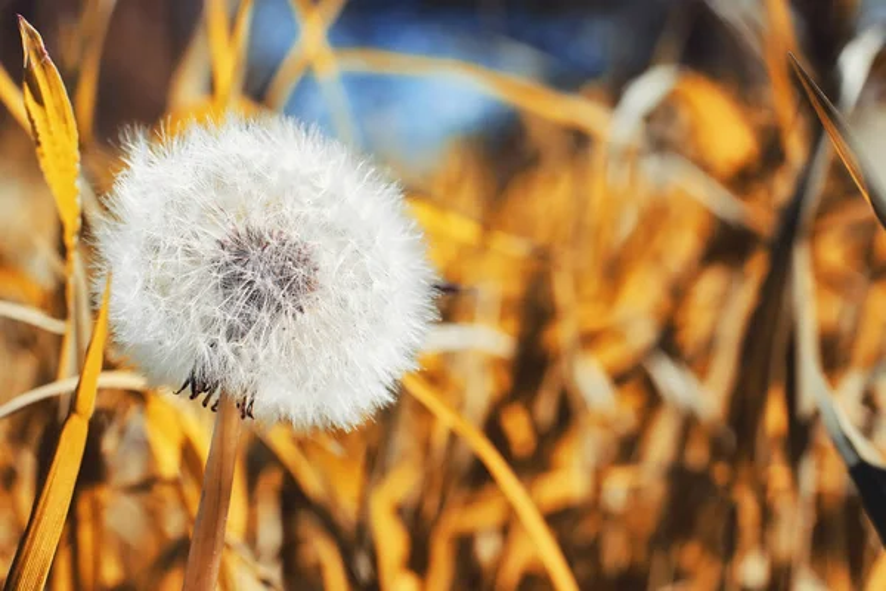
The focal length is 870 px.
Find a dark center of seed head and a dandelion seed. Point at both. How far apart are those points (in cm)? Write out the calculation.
Dark center of seed head: at (263, 277), depth ≈ 10.7 cm
Dandelion seed: at (265, 272), depth ≈ 10.7 cm
Offset in the image plane ≈ 0.1 cm
Depth offset = 10.7 − 10.7 = 0.0 cm
Distance = √(offset in the image plane² + depth offset²) = √(0.1² + 0.0²) = 0.1 cm
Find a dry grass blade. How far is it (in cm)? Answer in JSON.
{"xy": [55, 164], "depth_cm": 12.7}
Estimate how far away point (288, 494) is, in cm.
14.2
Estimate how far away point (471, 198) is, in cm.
14.7
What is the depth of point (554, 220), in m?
0.149
